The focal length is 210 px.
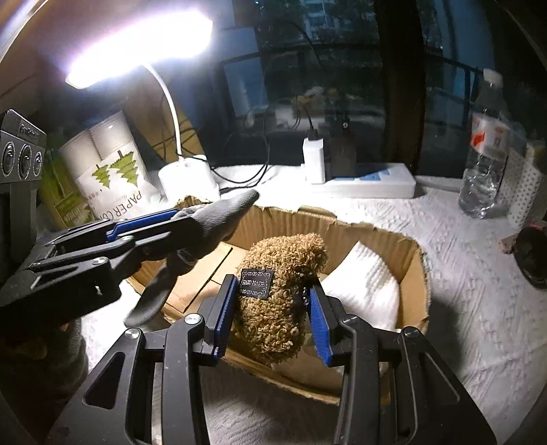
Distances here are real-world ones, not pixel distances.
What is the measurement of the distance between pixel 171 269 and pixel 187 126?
37.5 cm

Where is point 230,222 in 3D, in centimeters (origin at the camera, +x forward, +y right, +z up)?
(13.8, -2.7, 0.1)

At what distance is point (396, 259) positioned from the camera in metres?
0.16

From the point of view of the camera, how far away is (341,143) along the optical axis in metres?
0.27

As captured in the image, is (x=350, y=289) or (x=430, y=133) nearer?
(x=350, y=289)

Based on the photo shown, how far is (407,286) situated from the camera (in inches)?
5.58

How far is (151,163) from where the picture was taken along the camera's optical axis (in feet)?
1.49

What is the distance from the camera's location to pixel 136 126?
378mm

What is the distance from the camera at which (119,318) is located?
0.20 meters

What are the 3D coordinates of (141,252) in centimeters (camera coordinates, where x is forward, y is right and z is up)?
(9.5, -6.8, -1.5)

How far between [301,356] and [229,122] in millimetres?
436

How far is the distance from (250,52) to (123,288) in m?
0.46

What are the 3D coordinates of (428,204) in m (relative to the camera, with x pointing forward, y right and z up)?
(0.256, 0.242, 0.029)

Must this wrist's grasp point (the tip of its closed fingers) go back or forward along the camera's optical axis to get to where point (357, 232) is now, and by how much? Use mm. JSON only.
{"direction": "forward", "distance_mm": 35}

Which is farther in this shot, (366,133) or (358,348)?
(366,133)

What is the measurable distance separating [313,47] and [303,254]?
40.4 cm

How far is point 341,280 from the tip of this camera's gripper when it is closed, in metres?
0.07

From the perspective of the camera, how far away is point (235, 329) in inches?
4.11

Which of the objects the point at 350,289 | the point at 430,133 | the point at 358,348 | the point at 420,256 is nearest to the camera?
the point at 358,348

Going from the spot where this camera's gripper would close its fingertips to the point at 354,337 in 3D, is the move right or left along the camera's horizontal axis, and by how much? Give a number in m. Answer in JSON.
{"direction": "right", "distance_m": 0.031}

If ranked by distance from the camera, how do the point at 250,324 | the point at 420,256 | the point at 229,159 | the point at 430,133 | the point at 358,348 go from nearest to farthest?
1. the point at 358,348
2. the point at 250,324
3. the point at 420,256
4. the point at 430,133
5. the point at 229,159

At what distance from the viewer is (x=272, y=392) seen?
13.0 cm

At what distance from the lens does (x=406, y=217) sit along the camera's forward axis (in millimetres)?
247

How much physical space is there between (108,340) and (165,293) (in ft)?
0.53

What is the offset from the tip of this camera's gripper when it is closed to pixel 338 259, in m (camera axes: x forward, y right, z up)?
(0.059, 0.062, 0.003)

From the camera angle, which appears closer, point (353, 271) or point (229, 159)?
point (353, 271)

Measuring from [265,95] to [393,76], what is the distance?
25.6cm
